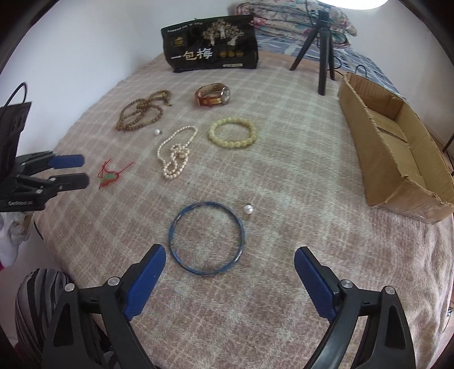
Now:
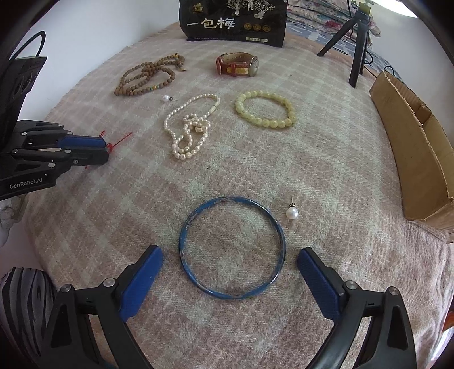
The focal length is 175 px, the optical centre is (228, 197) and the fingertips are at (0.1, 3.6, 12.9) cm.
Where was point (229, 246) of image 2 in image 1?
[203, 236]
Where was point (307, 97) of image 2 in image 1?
[270, 115]
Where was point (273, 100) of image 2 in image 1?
[240, 124]
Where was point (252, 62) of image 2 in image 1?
[223, 92]
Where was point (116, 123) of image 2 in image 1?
[120, 153]
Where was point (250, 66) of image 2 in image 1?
[221, 96]
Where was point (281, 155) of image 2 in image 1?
[242, 167]
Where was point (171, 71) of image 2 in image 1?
[160, 107]
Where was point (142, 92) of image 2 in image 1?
[138, 127]
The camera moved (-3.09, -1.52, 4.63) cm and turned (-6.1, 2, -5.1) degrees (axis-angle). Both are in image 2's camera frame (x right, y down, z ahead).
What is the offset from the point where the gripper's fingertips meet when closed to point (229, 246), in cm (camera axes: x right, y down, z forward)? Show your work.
Match in image 1: (203, 236)
Lens distortion: small
Corrected for the turn = (203, 236) rotated by (6.1, -2, 5.1) degrees = (195, 214)
Shift in x = 195 - 229 = -34 px
Pixels from centre = 195 - 228 = -33 px
Depth = (focal length * move right - pixels from centre * move ahead) / shift = (175 * (-3.09) - (-33) * 4.63) / (-34) = (-540.75 - (-152.79)) / (-34) = -387.96 / (-34) = 11.4 cm
Right of the camera = (x - centre x) * depth / focal length = (229 - 228) * 11.4 / 175 = 0.1 cm
Down from the camera = (y - centre y) * depth / focal length = (246 - 197) * 11.4 / 175 = 3.2 cm
Offset = (right, down, depth) - fingertips = (0.1, 3.2, 11.4) - (0.1, 3.6, 12.9) = (0.0, -0.4, -1.5) cm
Would closing now pinch that exact spot? yes
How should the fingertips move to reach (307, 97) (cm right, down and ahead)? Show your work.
Match in image 1: (270, 115)
Lens distortion: too large to triangulate
Estimated depth: about 17.0 cm
Right of the camera: about 9.5 cm
Down from the camera: about -12.0 cm
Offset = (right, down, depth) - fingertips = (9.5, -12.0, 17.0) - (0.1, 3.6, 12.9) = (9.4, -15.6, 4.1) cm
Would closing now pinch that exact spot? no
